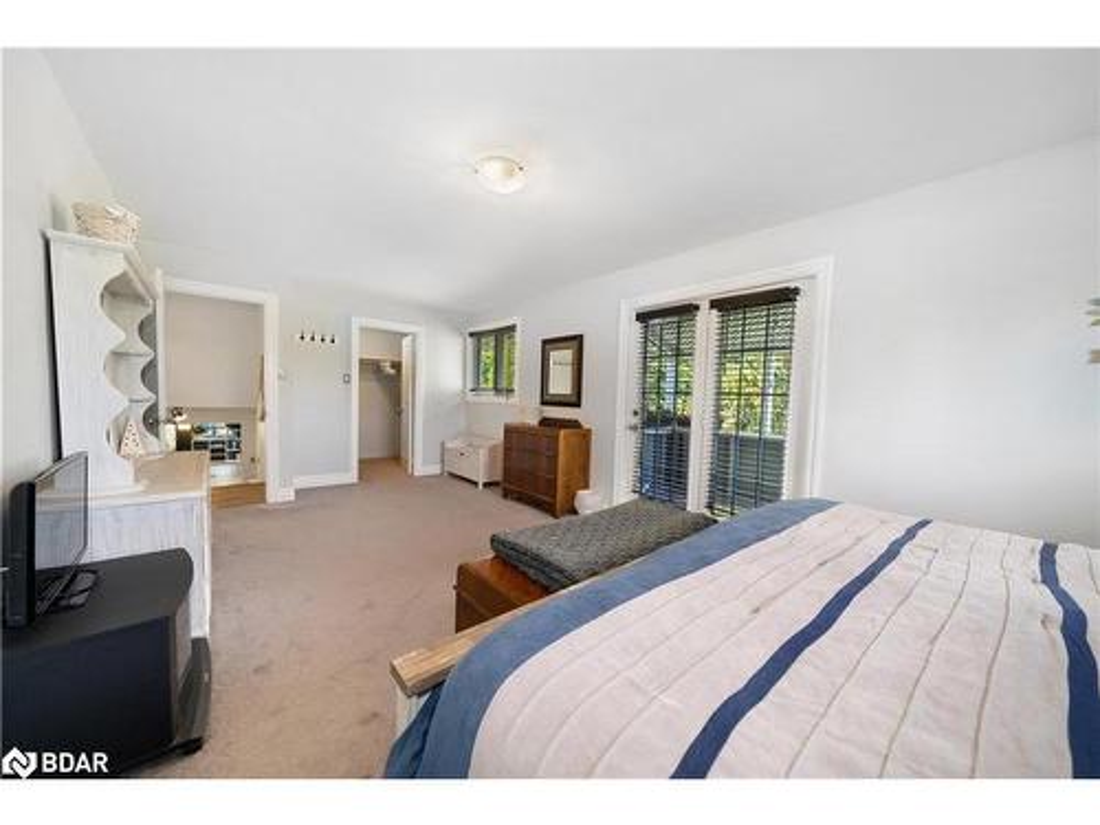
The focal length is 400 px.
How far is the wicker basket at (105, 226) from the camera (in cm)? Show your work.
Edge pixels: (73, 217), (140, 227)
Actual span ≈ 26.0 cm
Span in pixels = sqrt((140 - 73)^2 + (227 - 217)^2) = 68 px
Distance = focal length * actual span / span in pixels = 400 * 26.0 / 68 = 152.9 cm
